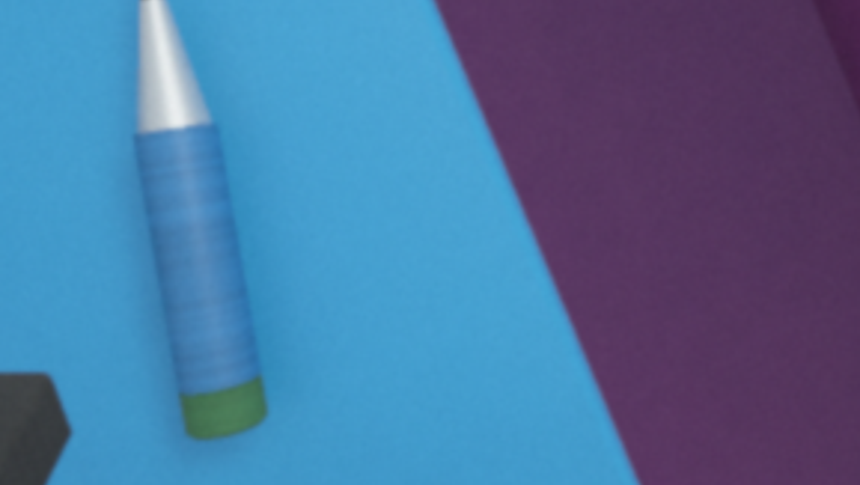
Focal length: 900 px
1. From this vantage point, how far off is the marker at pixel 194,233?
Close to 7.7 inches.
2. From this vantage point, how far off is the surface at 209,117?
Close to 8.3 inches.
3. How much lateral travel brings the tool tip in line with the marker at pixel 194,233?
Should be 2.5 inches to the left.
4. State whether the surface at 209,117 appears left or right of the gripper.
Looks like left.
